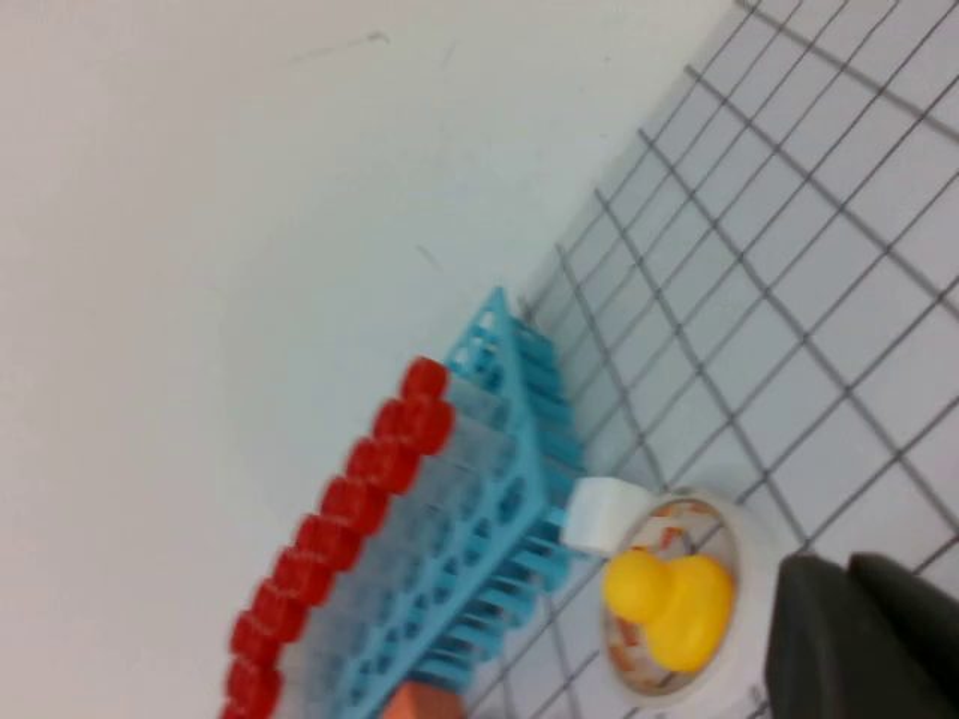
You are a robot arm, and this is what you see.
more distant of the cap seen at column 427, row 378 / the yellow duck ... The cap
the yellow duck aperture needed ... 1.8 inches
